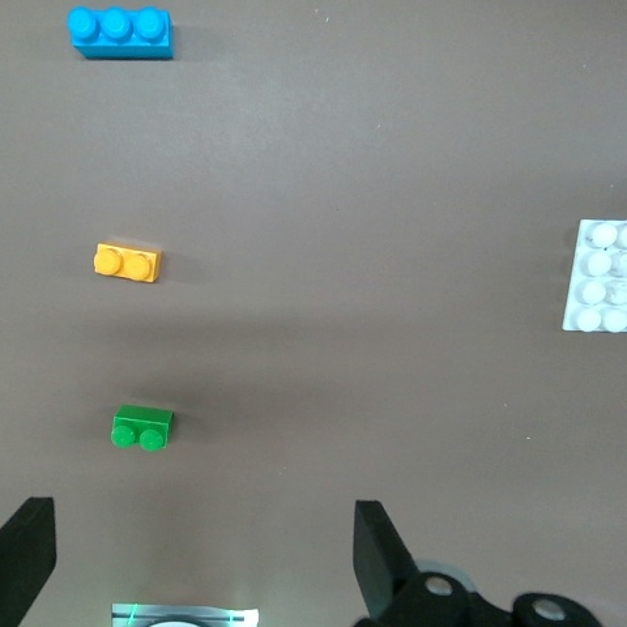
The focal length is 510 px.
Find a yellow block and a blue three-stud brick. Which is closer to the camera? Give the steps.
Yellow block: pixel (137, 264), depth ~ 53.2 cm
Blue three-stud brick: pixel (111, 33), depth ~ 47.4 cm
Compare the depths: 47.4 < 53.2
Closer to the camera: blue three-stud brick
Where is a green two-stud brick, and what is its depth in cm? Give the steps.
Location: (137, 425)
Endpoints: (112, 424), (171, 432)
Size in pixels = sqrt((171 - 112)**2 + (432 - 424)**2) = 60 px
Real size ~ 6.6 cm
Depth = focal length * real size / size in pixels = 510 * 6.6 / 60 = 56.1 cm
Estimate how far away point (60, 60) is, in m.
0.53
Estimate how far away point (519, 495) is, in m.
0.64
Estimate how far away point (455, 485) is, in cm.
63.8
